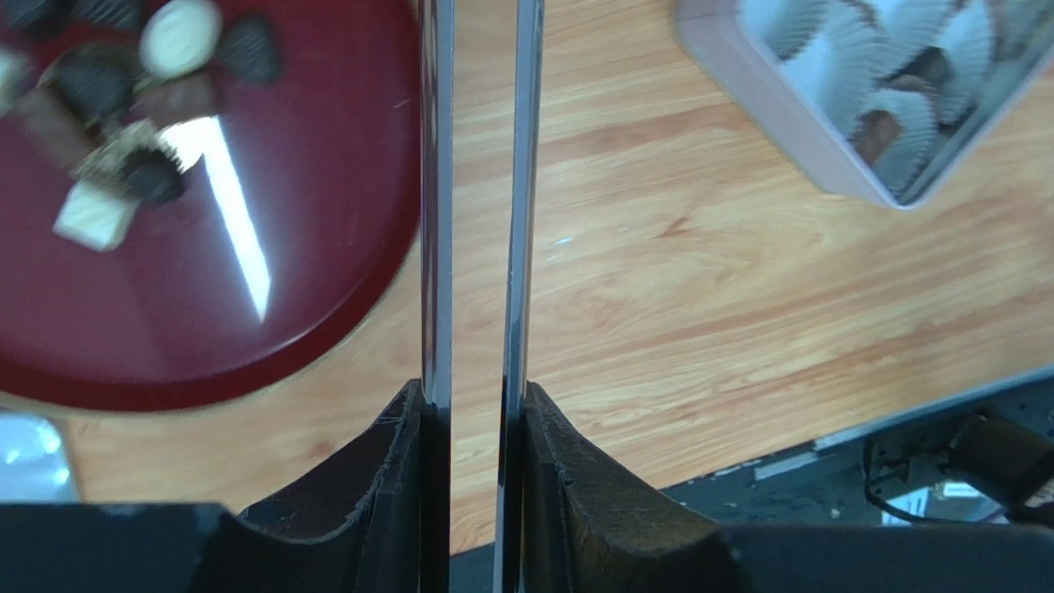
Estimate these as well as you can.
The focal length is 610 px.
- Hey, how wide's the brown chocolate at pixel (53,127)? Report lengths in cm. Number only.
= 2.2
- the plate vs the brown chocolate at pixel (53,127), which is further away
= plate
